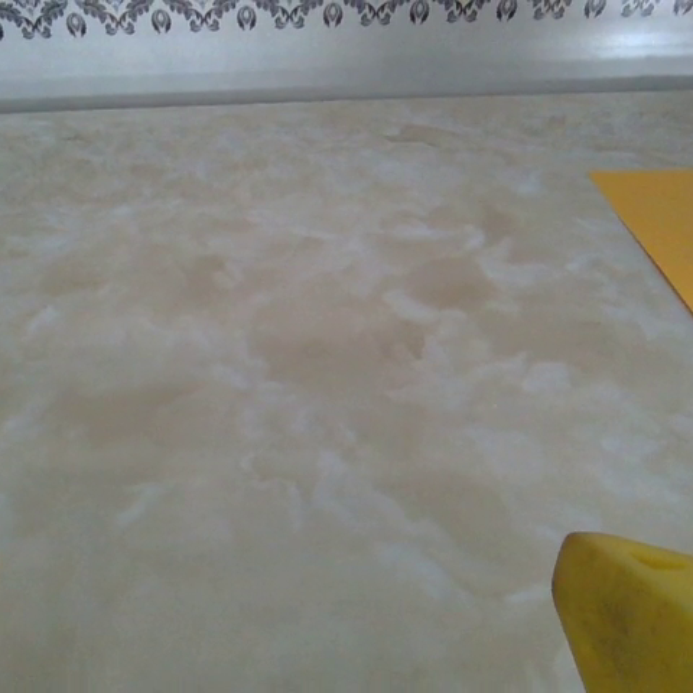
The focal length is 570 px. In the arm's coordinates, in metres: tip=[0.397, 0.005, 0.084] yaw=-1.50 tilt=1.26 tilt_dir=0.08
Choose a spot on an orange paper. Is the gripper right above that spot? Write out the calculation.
Orange paper: pixel (679, 212)
Going straight down, the gripper lands at: (274, 689)
Gap right in the picture ≈ 0.205 m
Gap up in the picture ≈ 0.212 m
Picture right, in the arm's axes = (cos(yaw), sin(yaw)) = (cos(-1.50), sin(-1.50)) = (0.071, -0.997)
Picture up, in the arm's axes = (-sin(yaw), cos(yaw)) = (0.997, 0.071)
Move = gap right · picture right + gap up · picture up = 0.205 · (0.071, -0.997) + 0.212 · (0.997, 0.071) = (0.226, -0.189) m
New position = tip + move = (0.397, 0.005) + (0.226, -0.189) = (0.623, -0.184) m
Distance to move = √(0.226² + (-0.189)²) = 0.295 m
Lined up (within 0.02 m)? 0.295 ≥ 0.02, so no
